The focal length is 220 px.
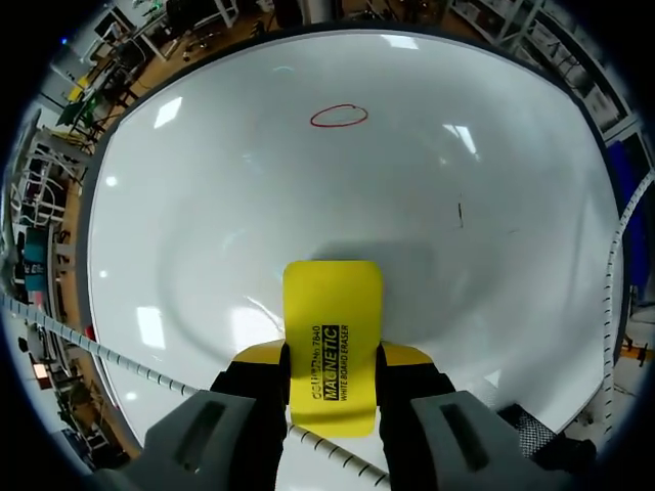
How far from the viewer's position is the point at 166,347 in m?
0.134

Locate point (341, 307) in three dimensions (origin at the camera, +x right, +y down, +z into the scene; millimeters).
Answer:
(4, 25, 94)

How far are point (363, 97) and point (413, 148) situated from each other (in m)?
0.060

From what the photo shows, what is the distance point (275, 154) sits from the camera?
0.140m

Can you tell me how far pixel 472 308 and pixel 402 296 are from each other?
0.053 m

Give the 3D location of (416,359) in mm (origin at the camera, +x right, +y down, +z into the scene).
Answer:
(35, 46, 78)

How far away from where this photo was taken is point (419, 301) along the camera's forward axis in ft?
0.406

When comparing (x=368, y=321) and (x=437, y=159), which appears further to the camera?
(x=437, y=159)

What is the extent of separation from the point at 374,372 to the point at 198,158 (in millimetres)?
201

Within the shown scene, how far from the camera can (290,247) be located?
13.3 centimetres

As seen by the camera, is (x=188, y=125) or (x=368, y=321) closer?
(x=368, y=321)

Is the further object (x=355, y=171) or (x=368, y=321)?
(x=355, y=171)

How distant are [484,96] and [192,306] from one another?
32.4 centimetres

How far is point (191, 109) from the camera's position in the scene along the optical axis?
0.155 metres

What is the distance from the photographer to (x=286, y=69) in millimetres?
149

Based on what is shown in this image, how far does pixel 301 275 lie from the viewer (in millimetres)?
97

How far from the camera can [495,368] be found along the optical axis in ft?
0.369

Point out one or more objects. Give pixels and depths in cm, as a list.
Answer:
- flat yellow rectangular eraser [333,327]: 9.3 cm
